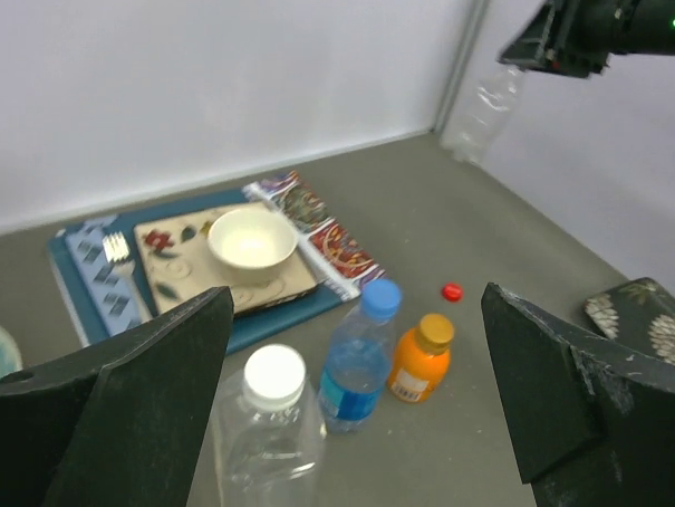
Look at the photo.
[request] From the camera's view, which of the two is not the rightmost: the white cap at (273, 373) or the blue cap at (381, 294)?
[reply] the white cap
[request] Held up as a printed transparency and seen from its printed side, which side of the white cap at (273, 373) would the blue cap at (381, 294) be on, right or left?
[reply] right
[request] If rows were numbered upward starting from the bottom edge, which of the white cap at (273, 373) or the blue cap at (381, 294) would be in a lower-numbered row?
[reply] the white cap
